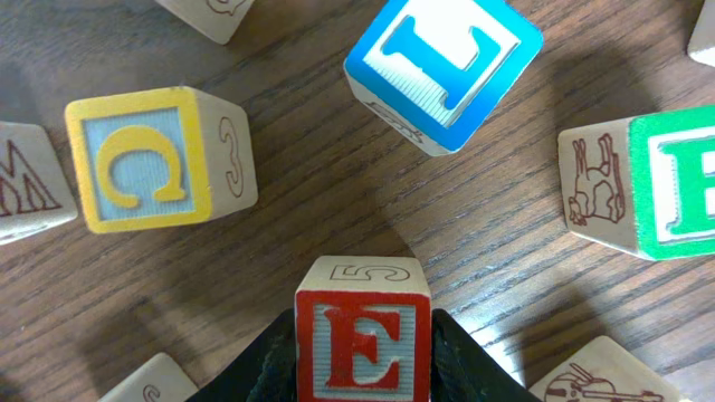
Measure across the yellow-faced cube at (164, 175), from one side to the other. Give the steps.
Actual size ≈ 2.9 cm
Opposite edges: (152, 91), (171, 225)
Size in pixels = sqrt((171 - 152)^2 + (225 - 91)^2) = 135 px
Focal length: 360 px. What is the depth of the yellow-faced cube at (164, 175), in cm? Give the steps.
Distance = focal length * actual size / size in pixels = 360 * 2.9 / 135 = 7.7 cm
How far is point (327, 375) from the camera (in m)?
0.077
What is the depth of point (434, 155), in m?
0.098
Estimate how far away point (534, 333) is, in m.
0.108
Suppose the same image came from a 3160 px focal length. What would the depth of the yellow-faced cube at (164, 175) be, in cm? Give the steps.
Distance = focal length * actual size / size in pixels = 3160 * 2.9 / 135 = 67.9 cm
